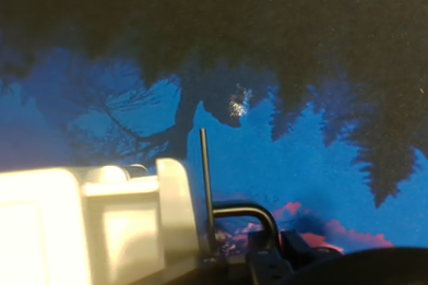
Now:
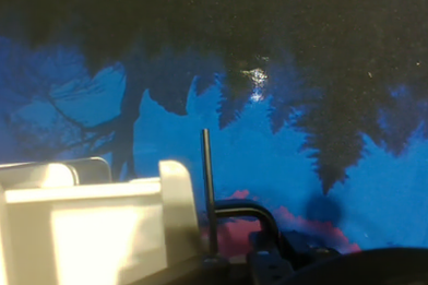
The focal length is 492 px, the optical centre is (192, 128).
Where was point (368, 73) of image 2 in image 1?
[420, 89]
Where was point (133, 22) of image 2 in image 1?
[189, 36]
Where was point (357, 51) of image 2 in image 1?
[409, 68]
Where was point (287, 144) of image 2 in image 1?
[339, 158]
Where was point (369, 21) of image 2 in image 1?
[421, 38]
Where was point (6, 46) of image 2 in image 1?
[64, 57]
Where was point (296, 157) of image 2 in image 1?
[348, 171]
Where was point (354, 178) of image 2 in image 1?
[406, 192]
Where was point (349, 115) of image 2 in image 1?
[401, 130]
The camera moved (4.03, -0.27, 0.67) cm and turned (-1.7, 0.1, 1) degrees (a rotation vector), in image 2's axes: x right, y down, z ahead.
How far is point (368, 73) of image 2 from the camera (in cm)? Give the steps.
In image 1: (420, 89)
Lens distortion: small
With the camera's turn undone = (420, 89) rotated by (1.7, -0.1, -1) degrees = (419, 70)
Parallax in x = 419 - 368 = 51 px
Pixels from centre = 419 - 192 = 227 px
Depth = (focal length × move right - pixels from centre × move ahead) / parallax = (492 × 4.03 - 227 × 0.67) / 51 = (1982.76 - 152.09) / 51 = 1830.67 / 51 = 35.9 cm
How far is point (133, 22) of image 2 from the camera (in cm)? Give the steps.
In image 1: (189, 36)
Lens distortion: small
With the camera's turn undone = (189, 36) rotated by (1.7, -0.1, -1) degrees = (186, 21)
Parallax in x = 186 - 133 = 53 px
Pixels from centre = 186 - 192 = -6 px
Depth = (focal length × move right - pixels from centre × move ahead) / parallax = (492 × 4.03 - (-6) × 0.67) / 53 = (1982.76 - (-4.02)) / 53 = 1986.78 / 53 = 37.5 cm
